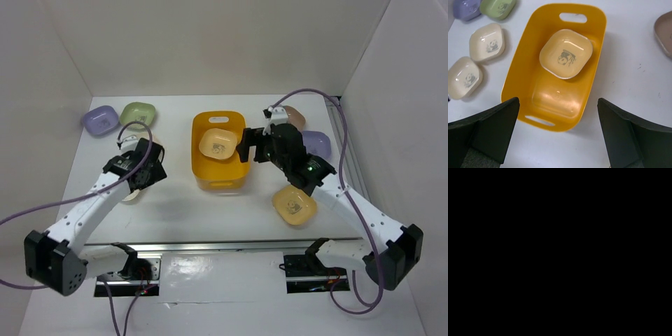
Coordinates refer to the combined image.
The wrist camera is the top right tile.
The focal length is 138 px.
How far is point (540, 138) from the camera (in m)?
0.400
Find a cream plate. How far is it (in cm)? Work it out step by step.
Pixel: (487, 42)
Endpoints: (469, 49), (504, 36)
Span in the image = sqrt((504 - 469)**2 + (49 - 36)**2) = 37 px
Physical span ~ 14.3 cm
Depth = focal length * physical span / span in the image = 138 * 14.3 / 37 = 53.3 cm
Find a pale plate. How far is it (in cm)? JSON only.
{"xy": [464, 77], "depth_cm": 53.0}
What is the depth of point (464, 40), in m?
0.584
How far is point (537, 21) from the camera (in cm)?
39.1
